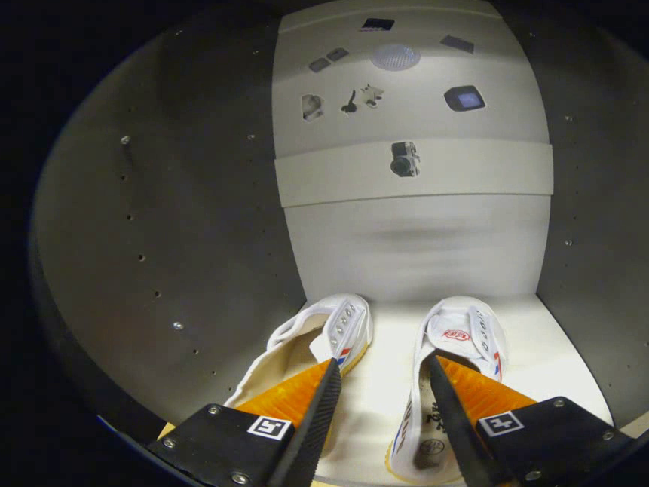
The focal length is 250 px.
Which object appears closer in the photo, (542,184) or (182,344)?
(182,344)

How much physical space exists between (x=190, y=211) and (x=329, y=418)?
0.19 meters

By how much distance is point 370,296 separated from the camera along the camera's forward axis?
329mm

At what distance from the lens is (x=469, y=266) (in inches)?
10.38

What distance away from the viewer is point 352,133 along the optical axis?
0.26 meters

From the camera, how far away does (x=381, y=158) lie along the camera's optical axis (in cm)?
25.9

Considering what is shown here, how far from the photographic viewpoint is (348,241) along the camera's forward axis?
30.8 cm

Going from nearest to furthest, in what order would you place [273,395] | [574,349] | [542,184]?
[273,395]
[574,349]
[542,184]

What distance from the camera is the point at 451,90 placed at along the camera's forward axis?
7.97 inches

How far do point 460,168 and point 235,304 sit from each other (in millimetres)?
285

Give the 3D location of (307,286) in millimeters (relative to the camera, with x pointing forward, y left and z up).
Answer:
(360, 27, -71)

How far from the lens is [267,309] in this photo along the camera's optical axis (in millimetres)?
273

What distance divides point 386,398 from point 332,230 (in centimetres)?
22.6

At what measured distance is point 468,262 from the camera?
0.860 ft

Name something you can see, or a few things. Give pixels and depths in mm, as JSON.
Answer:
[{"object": "white back panel", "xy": [418, 250], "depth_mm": 280}, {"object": "shoe cabinet", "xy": [546, 333], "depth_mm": 169}]

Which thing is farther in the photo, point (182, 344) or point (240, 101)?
point (240, 101)

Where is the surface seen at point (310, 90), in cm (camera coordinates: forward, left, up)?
(25.9, 3.1, 22.2)

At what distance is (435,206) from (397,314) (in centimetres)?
16.0
